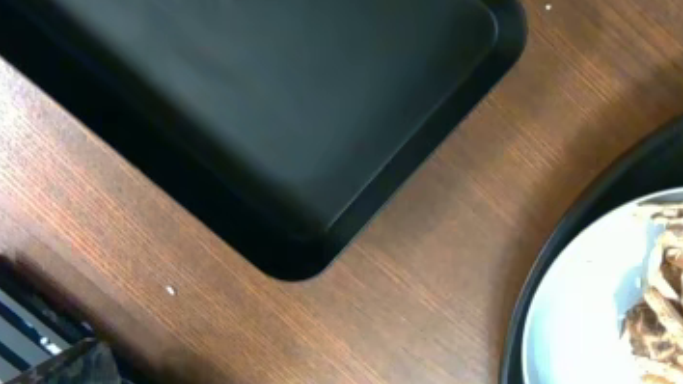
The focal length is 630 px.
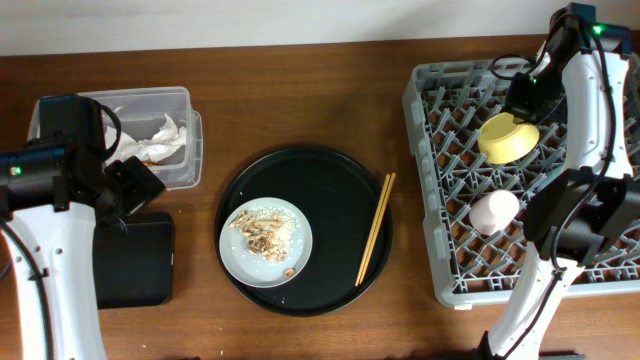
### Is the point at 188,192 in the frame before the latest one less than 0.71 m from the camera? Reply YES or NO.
YES

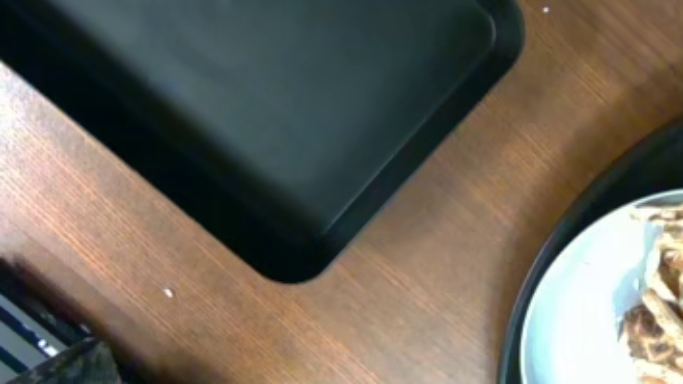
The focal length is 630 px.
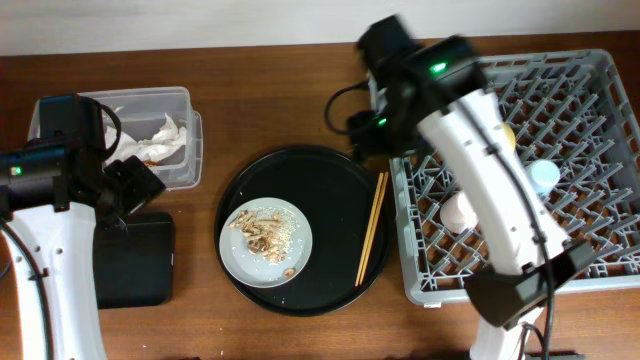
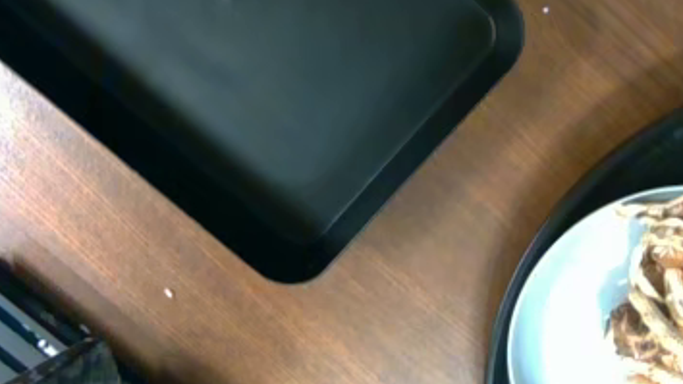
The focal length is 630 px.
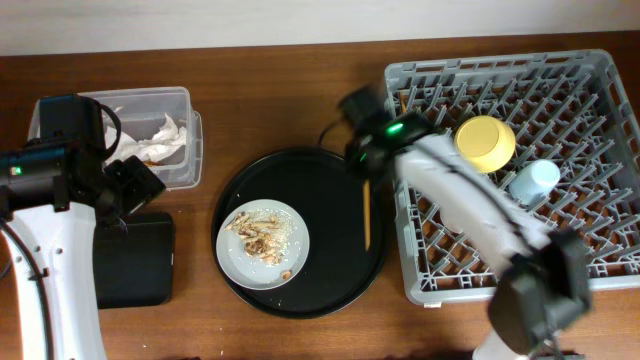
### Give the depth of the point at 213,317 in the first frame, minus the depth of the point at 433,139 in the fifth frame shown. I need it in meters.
0.055 m

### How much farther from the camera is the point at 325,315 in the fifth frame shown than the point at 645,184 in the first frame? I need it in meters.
0.052 m

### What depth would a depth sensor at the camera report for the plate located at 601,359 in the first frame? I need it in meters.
about 0.353 m

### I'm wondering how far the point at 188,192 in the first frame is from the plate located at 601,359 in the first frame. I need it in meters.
about 0.254 m

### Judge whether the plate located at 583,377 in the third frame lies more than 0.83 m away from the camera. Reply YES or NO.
NO

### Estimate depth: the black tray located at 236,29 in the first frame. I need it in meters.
about 0.343 m

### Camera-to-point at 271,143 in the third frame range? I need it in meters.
about 0.356 m

